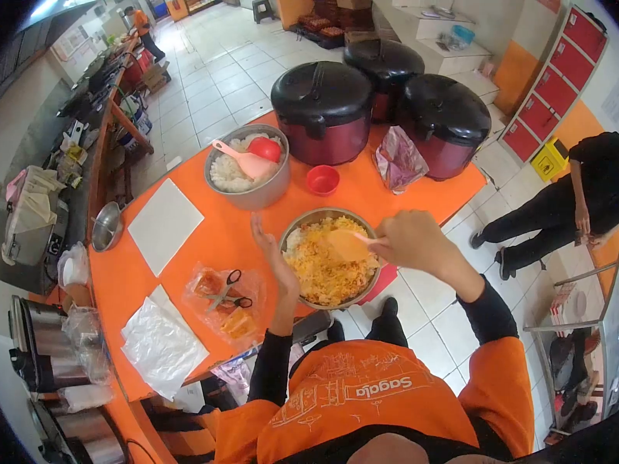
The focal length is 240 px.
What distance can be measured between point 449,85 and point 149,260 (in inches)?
41.43

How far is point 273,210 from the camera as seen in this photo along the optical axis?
66.2 cm

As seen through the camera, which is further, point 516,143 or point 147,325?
point 516,143

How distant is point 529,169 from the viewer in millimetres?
1636

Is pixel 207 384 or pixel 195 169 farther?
pixel 207 384

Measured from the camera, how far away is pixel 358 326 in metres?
1.294

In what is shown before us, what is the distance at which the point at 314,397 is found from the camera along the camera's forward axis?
26.6cm

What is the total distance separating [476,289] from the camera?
24.6 cm

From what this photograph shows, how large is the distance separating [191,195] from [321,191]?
0.435 meters

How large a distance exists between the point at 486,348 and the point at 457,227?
147.3 centimetres

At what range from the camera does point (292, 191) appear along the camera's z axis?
67.2cm

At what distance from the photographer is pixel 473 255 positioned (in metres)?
1.431

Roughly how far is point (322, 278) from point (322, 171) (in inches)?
11.39

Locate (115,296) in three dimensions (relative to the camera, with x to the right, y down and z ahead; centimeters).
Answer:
(-67.8, 22.4, 59.8)

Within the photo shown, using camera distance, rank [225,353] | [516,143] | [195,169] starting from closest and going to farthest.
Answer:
[225,353]
[195,169]
[516,143]

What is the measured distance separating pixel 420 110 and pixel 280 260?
1.595 ft

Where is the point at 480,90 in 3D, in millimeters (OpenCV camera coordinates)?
(1592, -1335, 1485)

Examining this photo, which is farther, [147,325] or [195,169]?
[195,169]

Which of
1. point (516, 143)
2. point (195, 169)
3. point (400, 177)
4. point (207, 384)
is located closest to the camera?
point (400, 177)

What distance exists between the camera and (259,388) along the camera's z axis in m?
0.383

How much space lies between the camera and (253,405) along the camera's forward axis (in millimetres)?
316

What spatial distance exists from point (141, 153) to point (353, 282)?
8.515ft

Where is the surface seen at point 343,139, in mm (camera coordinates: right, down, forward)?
(88, -245, 587)
